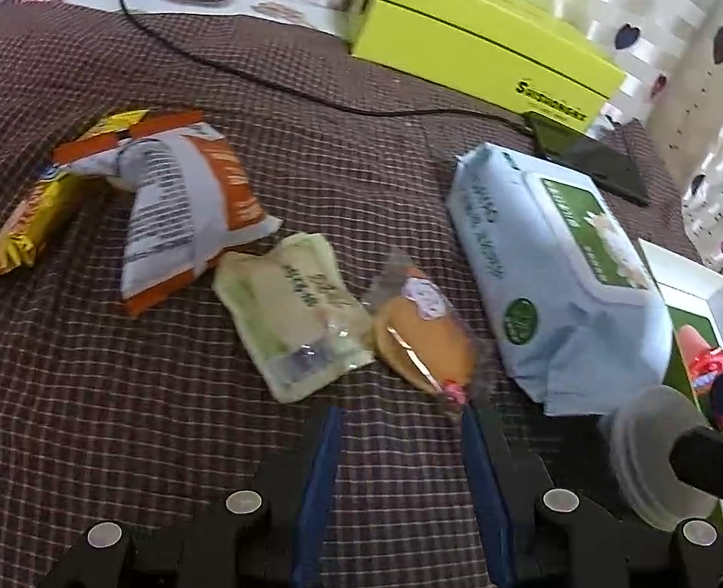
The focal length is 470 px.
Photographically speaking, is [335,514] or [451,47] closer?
[335,514]

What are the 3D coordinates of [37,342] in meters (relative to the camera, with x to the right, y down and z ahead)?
(-0.135, 0.020, 0.161)

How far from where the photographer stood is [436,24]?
36.7 cm

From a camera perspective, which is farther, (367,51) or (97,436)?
(367,51)

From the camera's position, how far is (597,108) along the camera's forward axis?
433 millimetres

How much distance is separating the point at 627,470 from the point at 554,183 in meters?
0.167

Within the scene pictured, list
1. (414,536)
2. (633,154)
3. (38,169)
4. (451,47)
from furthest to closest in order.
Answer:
(633,154)
(451,47)
(38,169)
(414,536)

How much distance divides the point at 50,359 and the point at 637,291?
27.7 cm

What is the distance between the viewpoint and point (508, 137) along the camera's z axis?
0.402 metres

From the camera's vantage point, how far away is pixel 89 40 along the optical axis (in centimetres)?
27.3

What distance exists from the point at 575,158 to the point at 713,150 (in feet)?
1.015

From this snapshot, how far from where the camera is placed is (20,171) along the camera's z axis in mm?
196

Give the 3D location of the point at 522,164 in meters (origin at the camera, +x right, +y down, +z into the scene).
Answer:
(0.096, -0.079, 0.264)

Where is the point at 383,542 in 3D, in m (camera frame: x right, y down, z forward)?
(0.007, 0.098, 0.166)

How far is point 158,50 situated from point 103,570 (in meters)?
0.340

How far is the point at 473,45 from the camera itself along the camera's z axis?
0.383 meters

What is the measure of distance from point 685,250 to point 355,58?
394 mm

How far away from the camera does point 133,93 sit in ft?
0.853

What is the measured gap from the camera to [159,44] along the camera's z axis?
0.961 ft

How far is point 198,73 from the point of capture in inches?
11.49

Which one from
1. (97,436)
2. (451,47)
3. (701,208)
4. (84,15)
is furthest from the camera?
(701,208)

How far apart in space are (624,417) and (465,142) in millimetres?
264

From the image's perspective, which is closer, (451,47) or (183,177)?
(183,177)
